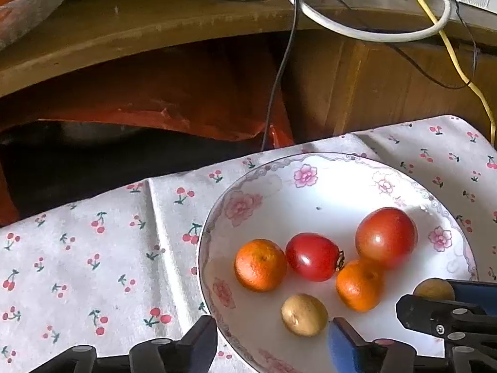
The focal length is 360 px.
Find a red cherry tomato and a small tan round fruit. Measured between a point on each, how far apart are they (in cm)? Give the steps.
Red cherry tomato: pixel (315, 256), depth ≈ 21.9 cm
Small tan round fruit: pixel (304, 315), depth ≈ 20.6 cm
Gap across the image ≈ 3.4 cm
Depth gap = 21.9 - 20.6 = 1.3 cm
Straight-line distance = √(gap across the image² + depth gap²) = √(3.4² + 1.3²) = 3.6 cm
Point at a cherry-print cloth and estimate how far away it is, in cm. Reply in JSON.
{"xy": [101, 271], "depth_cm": 23.5}
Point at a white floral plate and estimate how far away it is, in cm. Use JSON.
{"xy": [323, 192], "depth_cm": 27.0}
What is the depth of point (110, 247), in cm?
24.5
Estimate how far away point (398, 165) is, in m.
0.309
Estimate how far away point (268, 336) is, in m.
0.206
